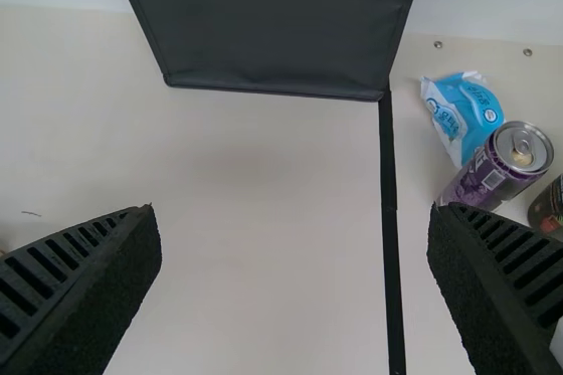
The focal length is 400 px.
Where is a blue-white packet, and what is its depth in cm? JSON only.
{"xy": [465, 110], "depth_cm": 47.0}
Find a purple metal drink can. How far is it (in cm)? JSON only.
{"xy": [515, 157], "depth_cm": 33.9}
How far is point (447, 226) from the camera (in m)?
0.100
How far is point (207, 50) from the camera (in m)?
0.466
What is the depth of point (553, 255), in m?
0.083
